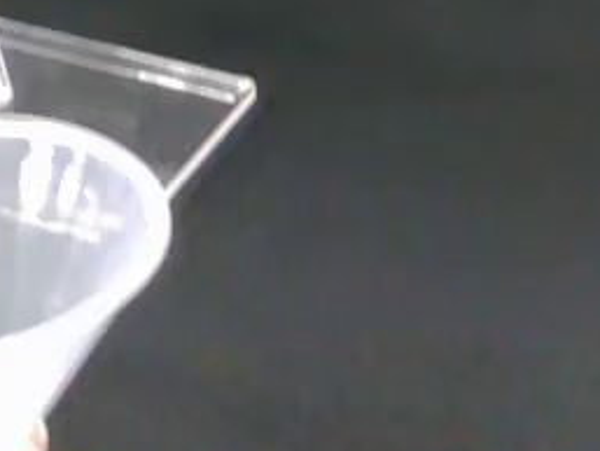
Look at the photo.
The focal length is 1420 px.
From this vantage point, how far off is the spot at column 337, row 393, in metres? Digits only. 0.472
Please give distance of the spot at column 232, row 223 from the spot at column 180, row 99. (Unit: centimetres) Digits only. 7.6
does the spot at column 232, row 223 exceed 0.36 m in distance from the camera Yes.
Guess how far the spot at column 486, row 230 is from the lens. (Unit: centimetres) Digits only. 52.1
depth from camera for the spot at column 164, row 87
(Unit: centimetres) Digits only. 59.6
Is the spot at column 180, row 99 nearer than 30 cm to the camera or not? No.
